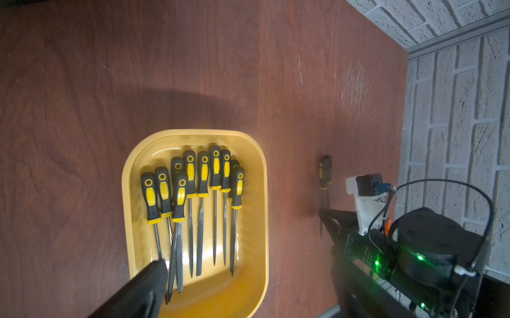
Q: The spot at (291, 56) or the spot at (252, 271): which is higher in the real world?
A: The spot at (252, 271).
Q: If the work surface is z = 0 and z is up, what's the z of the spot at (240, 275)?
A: Around 1.8 cm.
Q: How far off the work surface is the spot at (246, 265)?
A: Around 2.1 cm.
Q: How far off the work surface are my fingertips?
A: Around 19.1 cm.
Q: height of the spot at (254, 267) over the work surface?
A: Around 3.9 cm.
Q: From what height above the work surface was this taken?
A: Around 27.0 cm.
